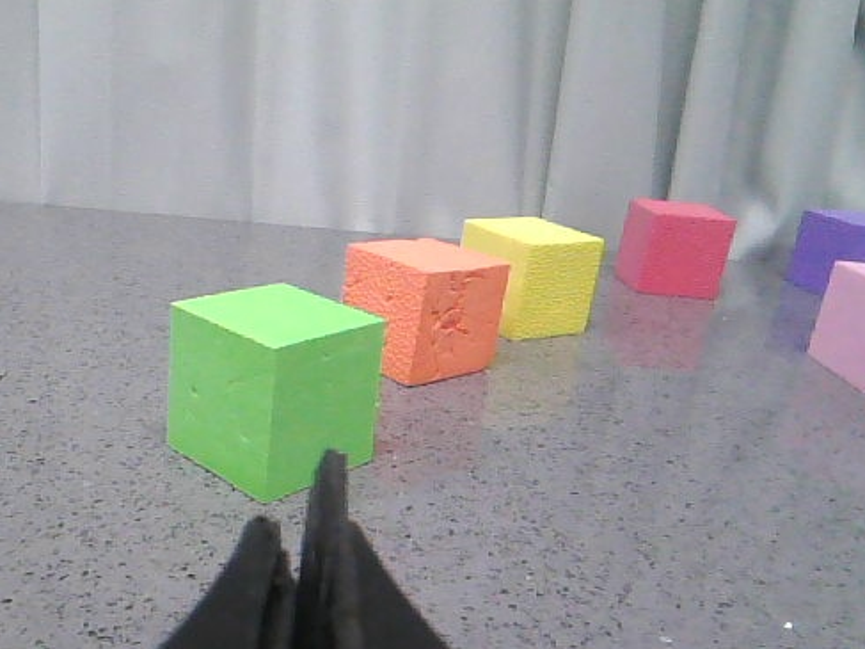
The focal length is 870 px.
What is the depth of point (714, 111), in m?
0.739
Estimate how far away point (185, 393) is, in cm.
33.8
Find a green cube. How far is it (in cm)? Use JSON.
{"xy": [272, 365], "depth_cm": 30.0}
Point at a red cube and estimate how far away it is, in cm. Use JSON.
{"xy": [675, 244], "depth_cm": 63.8}
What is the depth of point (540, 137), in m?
0.759
